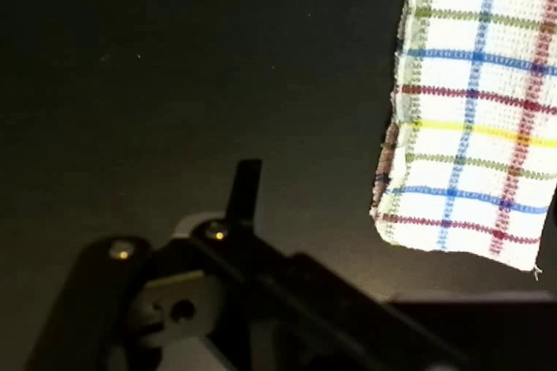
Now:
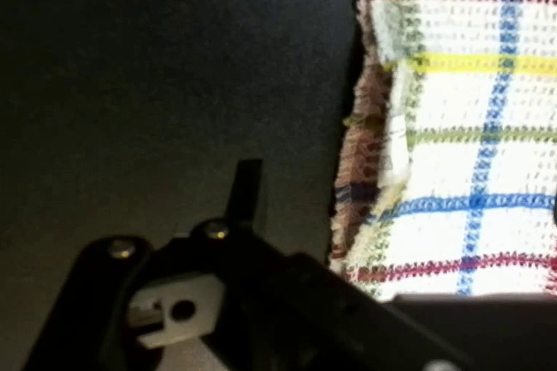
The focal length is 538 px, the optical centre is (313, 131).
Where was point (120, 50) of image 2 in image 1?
[287, 107]
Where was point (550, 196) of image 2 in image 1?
[493, 196]
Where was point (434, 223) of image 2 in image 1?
[425, 199]
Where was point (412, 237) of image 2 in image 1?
[412, 204]
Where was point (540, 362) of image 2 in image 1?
on the gripper
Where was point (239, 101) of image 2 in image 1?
[334, 131]
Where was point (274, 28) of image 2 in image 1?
[352, 102]
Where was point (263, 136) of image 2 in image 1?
[344, 147]
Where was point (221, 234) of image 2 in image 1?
on the gripper
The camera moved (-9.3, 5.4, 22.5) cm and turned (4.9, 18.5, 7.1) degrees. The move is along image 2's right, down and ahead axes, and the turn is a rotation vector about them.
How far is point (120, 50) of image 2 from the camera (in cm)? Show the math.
Same point in image 1: (287, 107)
Lens distortion: small
Without the rotation = (287, 107) rotated by (-4.9, -18.5, -7.1) degrees = (104, 168)
Shift in y = 168 - 50 = 118 px
Pixels from centre = 168 - 131 = 37 px
Depth = (focal length * move down - pixels from centre * move ahead) / shift = (538 * 5.4 - 37 * 22.5) / 118 = (2905.2 - 832.5) / 118 = 2072.7 / 118 = 17.6 cm
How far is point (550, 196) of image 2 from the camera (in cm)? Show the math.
Same point in image 1: (493, 196)
Lens distortion: small
Without the rotation = (493, 196) rotated by (-4.9, -18.5, -7.1) degrees = (323, 227)
Shift in x = 323 - 550 = -227 px
Pixels from centre = 323 - 313 = 10 px
Depth = (focal length * move right - pixels from centre * move ahead) / shift = (538 * (-9.3) - 10 * 22.5) / (-227) = (-5003.4 - 225) / (-227) = -5228.4 / (-227) = 23.0 cm
